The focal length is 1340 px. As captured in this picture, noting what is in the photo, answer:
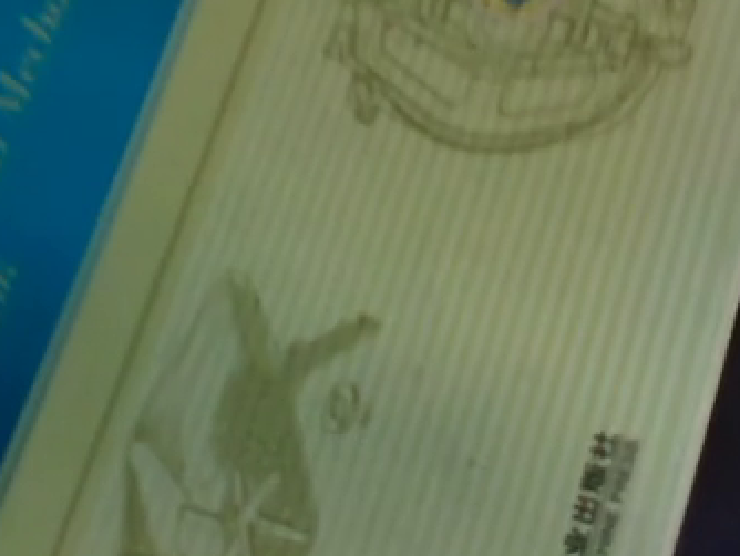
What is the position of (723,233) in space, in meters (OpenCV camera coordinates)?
(0.059, -0.007, 0.222)

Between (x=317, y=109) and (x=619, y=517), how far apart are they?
0.093 meters

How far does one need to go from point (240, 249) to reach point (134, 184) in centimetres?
2.6

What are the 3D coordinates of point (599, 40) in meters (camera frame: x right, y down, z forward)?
(0.041, -0.043, 0.238)

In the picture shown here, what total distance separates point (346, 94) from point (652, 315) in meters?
0.071

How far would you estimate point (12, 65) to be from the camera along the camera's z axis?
0.274 meters

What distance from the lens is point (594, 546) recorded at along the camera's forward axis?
21.3cm

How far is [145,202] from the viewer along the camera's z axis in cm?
25.5

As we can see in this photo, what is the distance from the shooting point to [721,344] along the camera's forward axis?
0.714 feet

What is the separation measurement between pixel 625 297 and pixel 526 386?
2.2cm

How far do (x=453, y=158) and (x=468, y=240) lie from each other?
16mm

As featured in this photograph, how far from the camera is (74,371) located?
249mm

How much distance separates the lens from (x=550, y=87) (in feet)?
0.780

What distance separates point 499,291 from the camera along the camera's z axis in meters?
0.230

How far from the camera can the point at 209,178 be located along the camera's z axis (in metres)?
0.252

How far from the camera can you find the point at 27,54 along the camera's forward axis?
10.79 inches

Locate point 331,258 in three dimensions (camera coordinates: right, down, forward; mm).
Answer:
(-7, -4, 240)

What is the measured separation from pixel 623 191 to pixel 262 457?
0.253 feet
